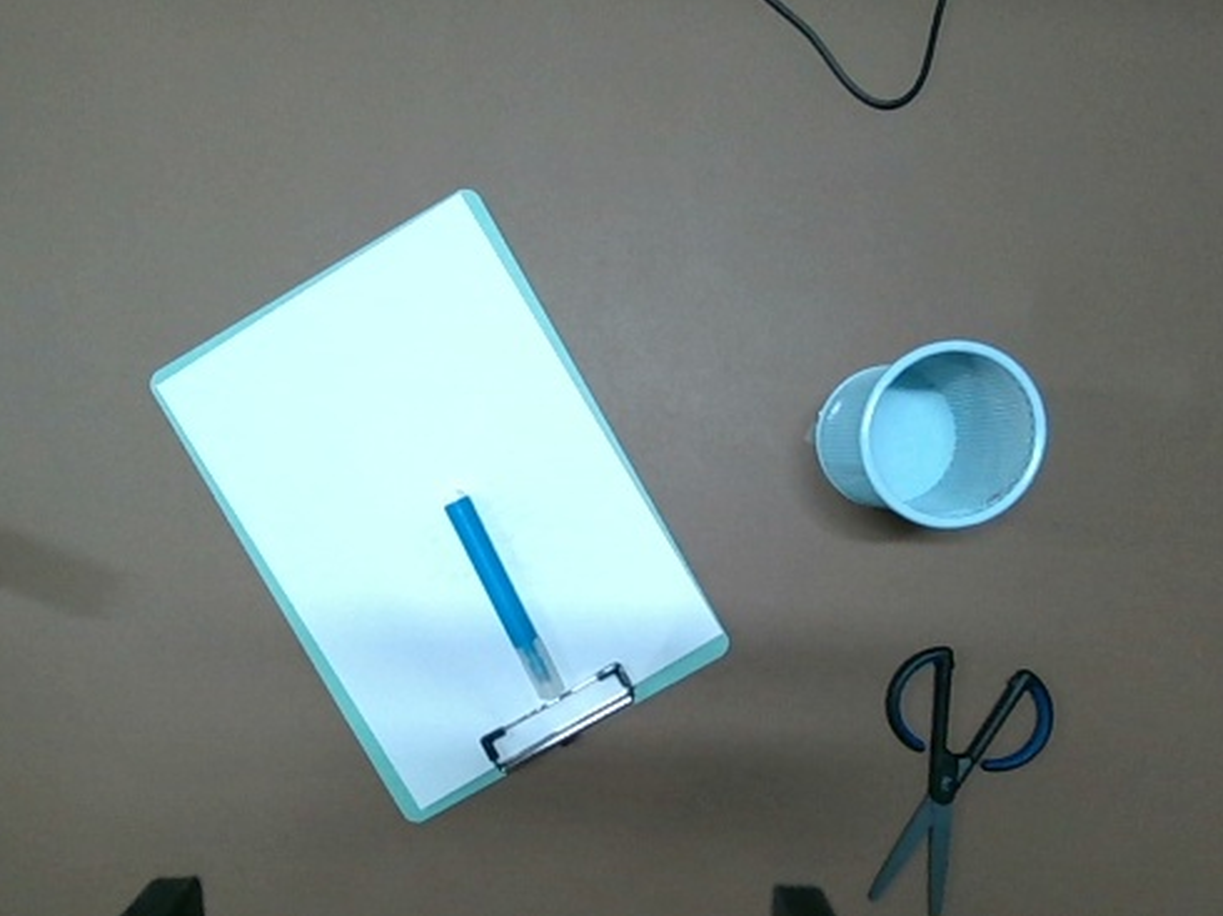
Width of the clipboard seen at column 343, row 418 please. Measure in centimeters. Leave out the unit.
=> 22.2
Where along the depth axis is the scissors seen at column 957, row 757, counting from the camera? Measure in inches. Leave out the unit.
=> 22.4
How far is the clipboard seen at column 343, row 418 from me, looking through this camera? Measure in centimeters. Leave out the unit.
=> 56.6
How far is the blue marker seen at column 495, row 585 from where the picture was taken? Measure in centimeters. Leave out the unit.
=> 55.8
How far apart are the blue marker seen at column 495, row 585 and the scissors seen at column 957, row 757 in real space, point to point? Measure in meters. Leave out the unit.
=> 0.291
